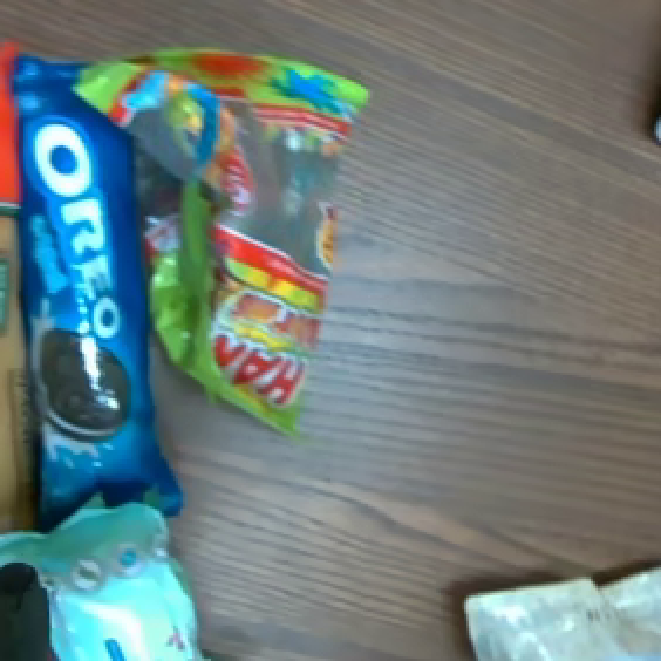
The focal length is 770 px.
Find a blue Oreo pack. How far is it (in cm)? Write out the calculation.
Position in the image: (76, 221)
Edge pixels: (77, 64), (110, 504)
Size in the image = sqrt((110 - 77)**2 + (504 - 64)**2) = 441 px
Real size ~ 17.9 cm
Distance from the camera = focal length * real size / size in the image = 770 * 17.9 / 441 = 31.3 cm
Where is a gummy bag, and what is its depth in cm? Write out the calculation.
Position in the image: (237, 118)
Edge pixels: (169, 355), (230, 54)
Size in the image = sqrt((230 - 169)**2 + (355 - 54)**2) = 307 px
Real size ~ 12.7 cm
Distance from the camera = focal length * real size / size in the image = 770 * 12.7 / 307 = 31.9 cm
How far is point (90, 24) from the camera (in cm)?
34.0
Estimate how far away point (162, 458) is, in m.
0.328
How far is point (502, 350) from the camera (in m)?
0.393
